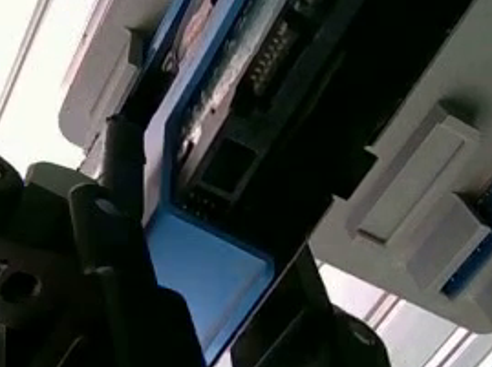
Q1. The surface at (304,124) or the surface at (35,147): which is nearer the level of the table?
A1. surface at (35,147)

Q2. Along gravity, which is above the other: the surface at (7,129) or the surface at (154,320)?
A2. surface at (154,320)

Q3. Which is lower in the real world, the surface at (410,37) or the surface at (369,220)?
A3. surface at (369,220)

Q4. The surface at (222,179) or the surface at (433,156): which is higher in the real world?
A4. surface at (222,179)

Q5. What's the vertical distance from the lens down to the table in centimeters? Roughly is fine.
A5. 25

